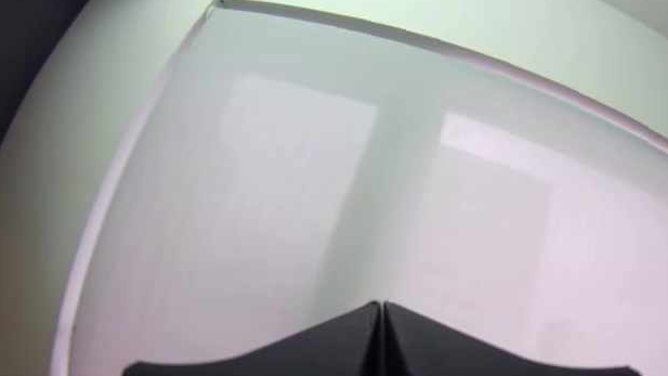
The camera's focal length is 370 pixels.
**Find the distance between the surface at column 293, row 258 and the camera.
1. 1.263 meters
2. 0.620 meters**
2

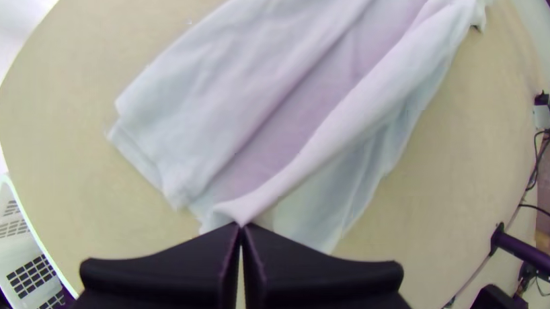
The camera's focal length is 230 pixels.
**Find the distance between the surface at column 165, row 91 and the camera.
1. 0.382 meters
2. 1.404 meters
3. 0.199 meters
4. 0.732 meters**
3

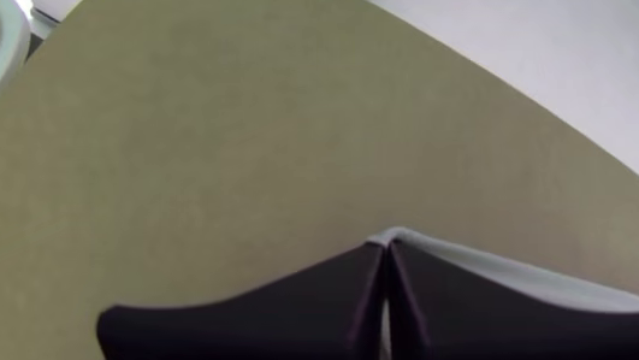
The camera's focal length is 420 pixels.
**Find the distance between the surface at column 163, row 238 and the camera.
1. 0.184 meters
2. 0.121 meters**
1

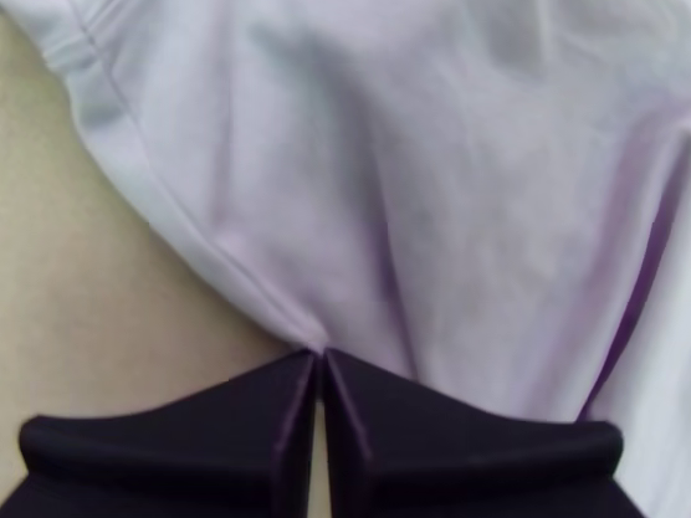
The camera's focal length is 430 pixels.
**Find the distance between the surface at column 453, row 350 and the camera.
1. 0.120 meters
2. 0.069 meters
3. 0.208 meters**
1

